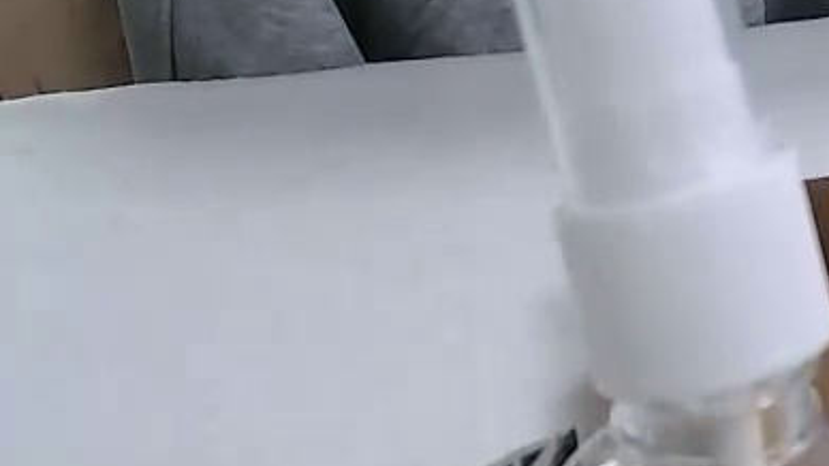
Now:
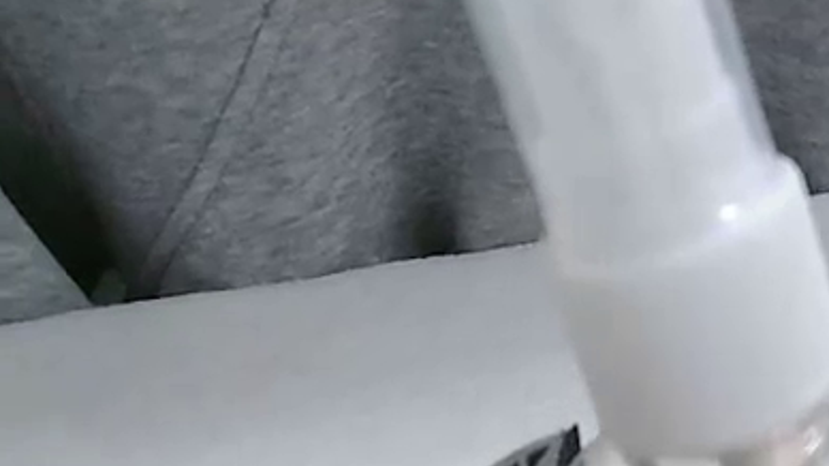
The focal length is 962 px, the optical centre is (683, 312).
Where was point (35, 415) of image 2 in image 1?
[359, 126]
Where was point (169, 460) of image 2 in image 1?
[450, 156]
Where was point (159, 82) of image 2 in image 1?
out of view
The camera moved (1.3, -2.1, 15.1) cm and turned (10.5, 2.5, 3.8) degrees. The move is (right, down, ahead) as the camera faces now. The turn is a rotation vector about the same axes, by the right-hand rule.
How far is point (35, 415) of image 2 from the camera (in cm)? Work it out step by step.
In image 1: (359, 126)
Lens distortion: small
Without the rotation = (359, 126) rotated by (-10.5, -2.5, -3.8) degrees = (311, 326)
Parallax in x = 311 - 35 = 276 px
Pixels from centre = 311 - 683 = -372 px
Depth = (focal length · move right - pixels from centre · move ahead) / parallax = (962 · 1.3 - (-372) · 15.1) / 276 = (1250.6 - (-5617.2)) / 276 = 6867.8 / 276 = 24.9 cm
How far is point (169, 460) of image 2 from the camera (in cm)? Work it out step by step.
In image 1: (450, 156)
Lens distortion: small
Without the rotation = (450, 156) rotated by (-10.5, -2.5, -3.8) degrees = (404, 350)
Parallax in x = 404 - 169 = 235 px
Pixels from centre = 404 - 683 = -279 px
Depth = (focal length · move right - pixels from centre · move ahead) / parallax = (962 · 1.3 - (-279) · 15.1) / 235 = (1250.6 - (-4212.9)) / 235 = 5463.5 / 235 = 23.2 cm
